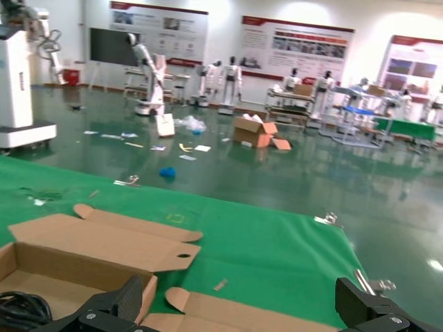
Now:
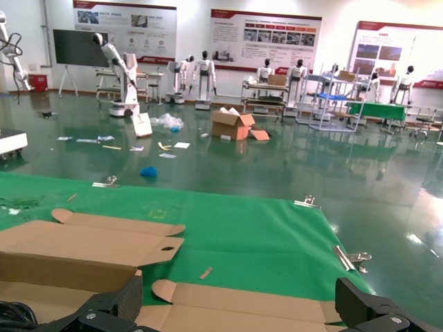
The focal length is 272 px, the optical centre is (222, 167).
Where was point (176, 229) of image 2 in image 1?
[193, 236]
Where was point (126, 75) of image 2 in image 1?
[154, 75]
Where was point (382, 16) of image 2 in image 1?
[419, 32]
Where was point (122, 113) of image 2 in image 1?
[147, 112]
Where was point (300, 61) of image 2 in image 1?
[328, 72]
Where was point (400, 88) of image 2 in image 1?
[432, 107]
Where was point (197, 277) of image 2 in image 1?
[211, 288]
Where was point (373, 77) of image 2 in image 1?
[404, 94]
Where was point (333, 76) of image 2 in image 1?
[362, 90]
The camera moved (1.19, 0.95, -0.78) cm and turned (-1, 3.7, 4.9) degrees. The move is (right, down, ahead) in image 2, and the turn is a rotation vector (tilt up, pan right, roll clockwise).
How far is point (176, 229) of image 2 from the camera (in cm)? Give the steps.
Same point in image 1: (193, 236)
Lens distortion: small
With the camera's turn undone = (193, 236) rotated by (1, -3.7, -4.9) degrees = (181, 235)
Parallax in y = 235 − 229 = 6 px, too small to triangulate
Estimated depth ≈ 59.6 cm
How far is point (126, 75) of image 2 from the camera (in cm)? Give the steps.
Same point in image 1: (154, 75)
Lens distortion: small
With the camera's turn undone = (154, 75) rotated by (1, -3.7, -4.9) degrees = (126, 75)
Parallax in x = 126 − 126 = 0 px, too small to triangulate
Estimated depth ≈ 491.2 cm
